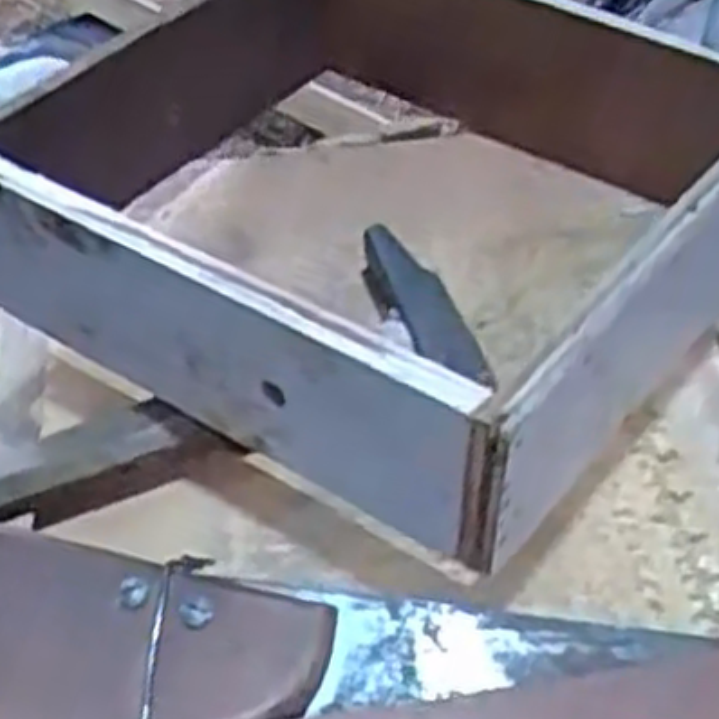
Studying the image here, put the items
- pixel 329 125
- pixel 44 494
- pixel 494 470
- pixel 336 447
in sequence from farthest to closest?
pixel 329 125, pixel 44 494, pixel 336 447, pixel 494 470

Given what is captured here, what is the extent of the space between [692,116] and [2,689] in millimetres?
245

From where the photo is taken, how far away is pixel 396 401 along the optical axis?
0.881 feet

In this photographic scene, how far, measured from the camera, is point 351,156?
41.2cm

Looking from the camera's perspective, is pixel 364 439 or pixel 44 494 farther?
pixel 44 494

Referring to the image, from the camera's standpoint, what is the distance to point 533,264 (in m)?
0.39

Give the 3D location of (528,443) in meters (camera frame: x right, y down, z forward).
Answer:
(0.036, 0.018, 0.265)

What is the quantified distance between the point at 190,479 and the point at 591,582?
0.11 m

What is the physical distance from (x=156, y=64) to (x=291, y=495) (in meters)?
0.14

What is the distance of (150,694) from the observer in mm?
271

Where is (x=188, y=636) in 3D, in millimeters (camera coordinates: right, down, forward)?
(-38, 62, 277)

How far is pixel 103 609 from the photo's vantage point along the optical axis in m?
0.28

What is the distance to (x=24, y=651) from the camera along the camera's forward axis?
27.7 centimetres

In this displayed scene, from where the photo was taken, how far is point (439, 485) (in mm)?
279

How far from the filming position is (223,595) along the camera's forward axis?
287mm

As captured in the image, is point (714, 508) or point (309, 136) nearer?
point (714, 508)

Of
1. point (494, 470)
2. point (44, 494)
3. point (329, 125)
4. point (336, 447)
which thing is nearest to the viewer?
point (494, 470)

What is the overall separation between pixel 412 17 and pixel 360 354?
0.527ft

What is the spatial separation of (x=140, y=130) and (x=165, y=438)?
0.402 ft

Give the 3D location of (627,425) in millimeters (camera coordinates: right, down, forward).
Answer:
(71, 18, 332)

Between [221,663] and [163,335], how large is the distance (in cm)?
8.4

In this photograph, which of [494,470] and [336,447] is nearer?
[494,470]

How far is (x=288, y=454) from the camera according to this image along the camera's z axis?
308 millimetres
